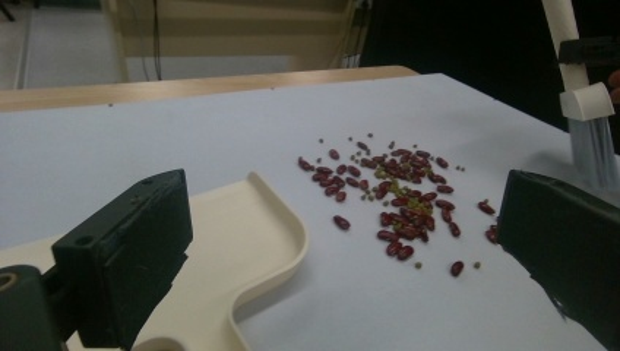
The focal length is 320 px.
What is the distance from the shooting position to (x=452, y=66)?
110.9 cm

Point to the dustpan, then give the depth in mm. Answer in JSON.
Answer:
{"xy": [250, 242], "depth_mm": 222}

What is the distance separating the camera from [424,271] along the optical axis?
0.23 meters

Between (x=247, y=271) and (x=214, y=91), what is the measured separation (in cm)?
32.3

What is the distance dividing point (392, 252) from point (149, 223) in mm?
197

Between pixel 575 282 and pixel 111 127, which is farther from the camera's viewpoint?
pixel 111 127

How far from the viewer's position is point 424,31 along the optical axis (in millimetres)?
1192

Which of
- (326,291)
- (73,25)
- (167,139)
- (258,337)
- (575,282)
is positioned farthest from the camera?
(73,25)

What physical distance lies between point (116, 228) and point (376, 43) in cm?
157.4

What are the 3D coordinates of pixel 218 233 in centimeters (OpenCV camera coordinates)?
(-6.5, 4.1, 22.4)

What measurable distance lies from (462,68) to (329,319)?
3.650 ft

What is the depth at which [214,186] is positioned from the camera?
26.4 centimetres

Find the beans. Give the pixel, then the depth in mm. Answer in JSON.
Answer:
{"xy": [398, 198], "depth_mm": 288}

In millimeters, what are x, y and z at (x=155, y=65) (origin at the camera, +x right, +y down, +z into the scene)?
(-670, -480, 1369)

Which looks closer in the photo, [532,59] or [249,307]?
[249,307]

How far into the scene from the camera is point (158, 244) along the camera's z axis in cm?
7.4

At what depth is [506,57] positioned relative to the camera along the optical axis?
0.92 m

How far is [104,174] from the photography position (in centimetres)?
25.3

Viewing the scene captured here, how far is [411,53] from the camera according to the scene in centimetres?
128.1
